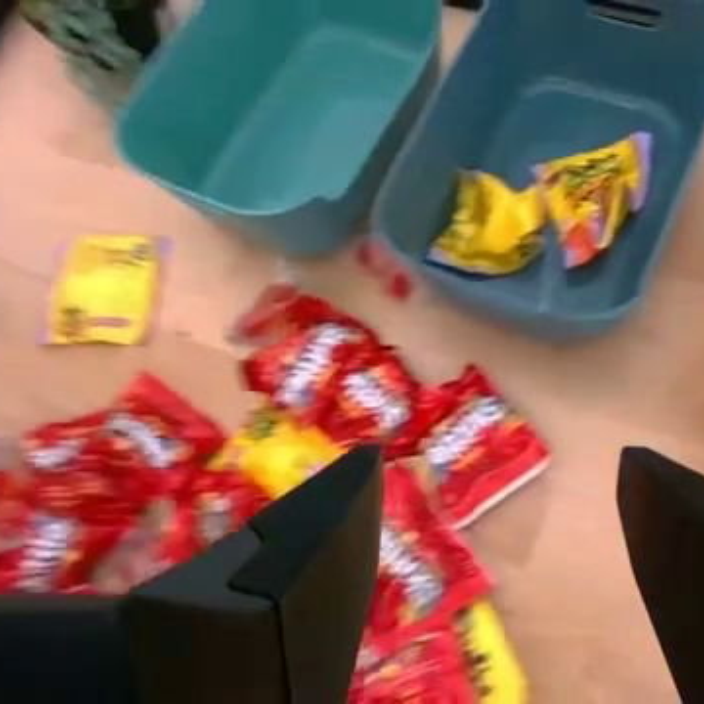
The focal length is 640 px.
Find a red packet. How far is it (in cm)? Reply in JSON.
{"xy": [484, 448], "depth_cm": 34.7}
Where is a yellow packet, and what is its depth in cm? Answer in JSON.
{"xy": [104, 284], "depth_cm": 42.5}
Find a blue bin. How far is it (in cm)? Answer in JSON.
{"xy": [579, 71], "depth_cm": 41.2}
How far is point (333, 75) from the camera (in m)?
0.460
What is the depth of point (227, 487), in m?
0.362
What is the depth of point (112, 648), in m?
0.035
